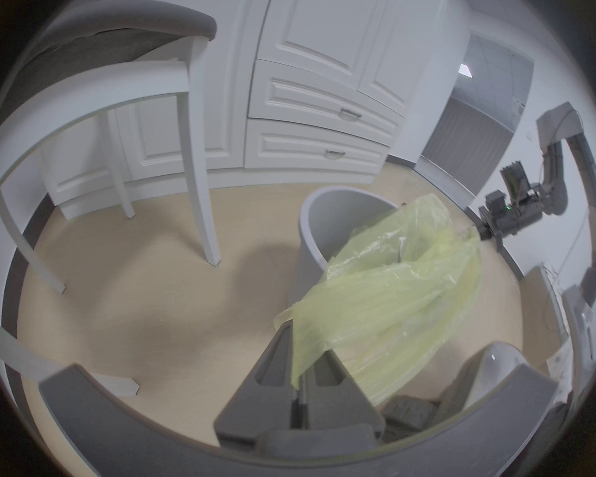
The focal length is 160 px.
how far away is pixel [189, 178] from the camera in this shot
20.8 cm
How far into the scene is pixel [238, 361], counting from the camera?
24.4 cm
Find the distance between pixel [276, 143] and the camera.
54.2 cm
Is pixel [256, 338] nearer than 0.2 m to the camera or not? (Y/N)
N
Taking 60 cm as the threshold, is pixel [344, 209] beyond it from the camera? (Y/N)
N
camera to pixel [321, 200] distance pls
23.6 cm
